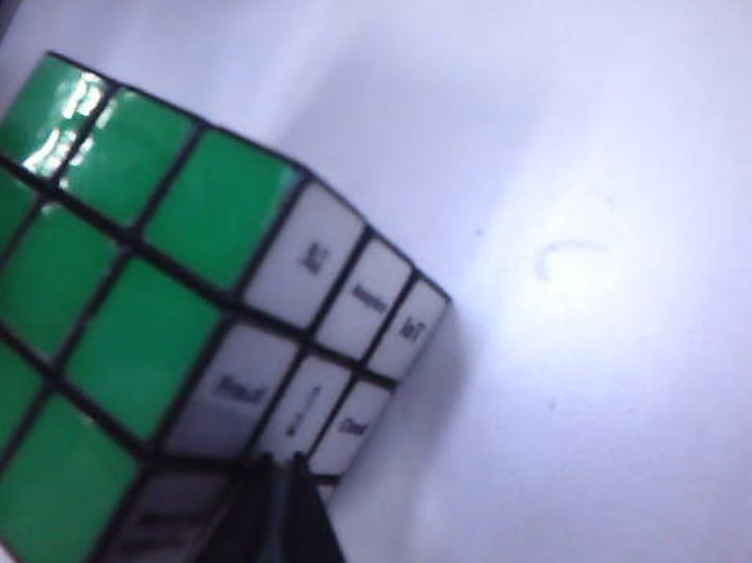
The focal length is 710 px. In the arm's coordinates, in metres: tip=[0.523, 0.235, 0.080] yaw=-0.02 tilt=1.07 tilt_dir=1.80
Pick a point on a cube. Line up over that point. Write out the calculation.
Cube: at (139, 308)
Going straight down, the gripper lands at: (281, 466)
Offset right in the picture ≈ -0.004 m
Offset up in the picture ≈ 0.015 m
Picture right, in the arm's axes = (cos(yaw), sin(yaw)) = (cos(-0.02), sin(-0.02)) = (1.000, -0.020)
Picture up, in the arm's axes = (-sin(yaw), cos(yaw)) = (0.020, 1.000)
Move = offset right · picture right + offset up · picture up = -0.004 · (1.000, -0.020) + 0.015 · (0.020, 1.000) = (-0.004, 0.015) m
New position = tip + move = (0.523, 0.235) + (-0.004, 0.015) = (0.519, 0.250) m
Length of the move = √((-0.004)² + 0.015²) = 0.016 m
Already lined up (within 0.02 m)? 0.016 < 0.02, so yes
